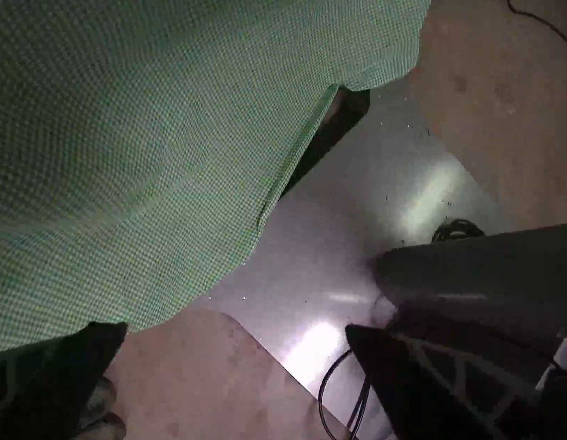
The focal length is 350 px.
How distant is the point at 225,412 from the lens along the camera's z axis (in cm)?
62.2

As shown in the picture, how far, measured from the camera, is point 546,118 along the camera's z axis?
3.141 ft

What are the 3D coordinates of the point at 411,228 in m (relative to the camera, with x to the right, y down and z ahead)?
(0.248, 0.015, 0.676)

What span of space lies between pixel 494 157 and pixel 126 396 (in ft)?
3.329

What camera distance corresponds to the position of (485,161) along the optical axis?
87.1cm

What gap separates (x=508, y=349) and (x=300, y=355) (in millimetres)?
314

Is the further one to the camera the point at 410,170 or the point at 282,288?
the point at 410,170

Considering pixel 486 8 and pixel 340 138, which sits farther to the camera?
pixel 486 8

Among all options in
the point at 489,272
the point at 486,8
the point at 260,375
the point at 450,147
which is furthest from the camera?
the point at 486,8

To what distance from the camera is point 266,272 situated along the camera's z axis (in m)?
0.593

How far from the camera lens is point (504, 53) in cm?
95.3

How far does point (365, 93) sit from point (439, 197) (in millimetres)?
253

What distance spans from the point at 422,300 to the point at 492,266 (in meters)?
0.159

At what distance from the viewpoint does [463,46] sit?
91.5cm

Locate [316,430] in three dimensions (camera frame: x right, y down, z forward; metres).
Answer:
(0.075, 0.425, 0.660)

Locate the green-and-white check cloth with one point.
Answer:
(32,113)

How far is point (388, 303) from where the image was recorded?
2.109 feet

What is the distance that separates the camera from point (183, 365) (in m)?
0.615
